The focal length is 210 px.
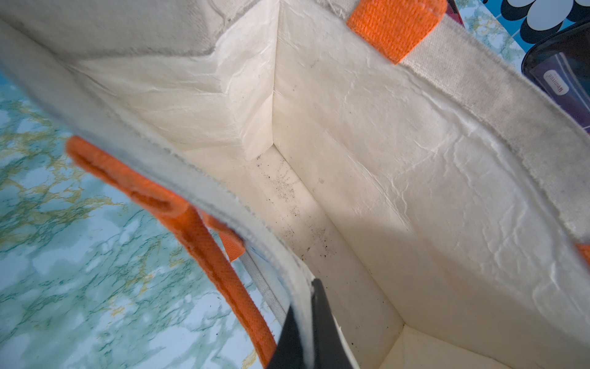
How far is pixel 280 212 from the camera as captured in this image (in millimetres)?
298

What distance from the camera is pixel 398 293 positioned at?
0.267 metres

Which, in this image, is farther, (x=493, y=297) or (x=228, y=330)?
(x=228, y=330)

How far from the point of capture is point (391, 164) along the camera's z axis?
17.9 centimetres

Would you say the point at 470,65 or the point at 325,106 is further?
the point at 325,106

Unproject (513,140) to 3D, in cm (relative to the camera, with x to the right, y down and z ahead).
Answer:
(11.9, -1.8, 11.6)

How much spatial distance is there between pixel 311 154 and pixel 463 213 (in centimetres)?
15.9

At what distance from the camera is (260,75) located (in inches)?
7.10

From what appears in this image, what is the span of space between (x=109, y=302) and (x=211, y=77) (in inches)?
10.82

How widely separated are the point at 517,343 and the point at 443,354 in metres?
0.089

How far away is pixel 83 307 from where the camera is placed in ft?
0.757

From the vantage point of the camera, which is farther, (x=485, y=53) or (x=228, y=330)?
(x=228, y=330)

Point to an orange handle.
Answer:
(203, 236)

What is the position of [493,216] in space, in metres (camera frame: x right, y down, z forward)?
(0.128, 0.027, 0.139)

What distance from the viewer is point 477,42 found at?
10.4 centimetres

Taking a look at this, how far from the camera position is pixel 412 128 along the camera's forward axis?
0.149 meters

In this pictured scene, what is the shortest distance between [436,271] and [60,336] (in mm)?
396

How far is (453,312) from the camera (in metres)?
0.206
